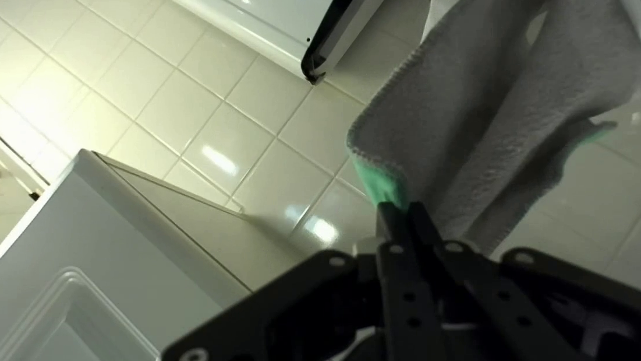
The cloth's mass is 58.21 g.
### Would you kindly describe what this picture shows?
A black gripper holds a grey and green cloth in front of glossy pale tiles, with white and grey panelled surfaces nearby.

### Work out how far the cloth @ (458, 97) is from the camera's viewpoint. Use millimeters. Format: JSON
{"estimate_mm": 176}

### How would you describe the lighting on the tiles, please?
Bright, with glare and reflections.

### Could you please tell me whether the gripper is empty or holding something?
The gripper is holding a grey cloth with a green edge.

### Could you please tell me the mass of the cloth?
The cloth's mass is 58.21 g.

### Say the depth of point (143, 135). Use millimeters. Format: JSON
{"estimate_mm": 693}

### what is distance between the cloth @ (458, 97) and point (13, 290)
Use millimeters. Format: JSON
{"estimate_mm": 323}

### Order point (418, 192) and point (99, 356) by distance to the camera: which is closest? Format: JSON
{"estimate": "point (418, 192)"}

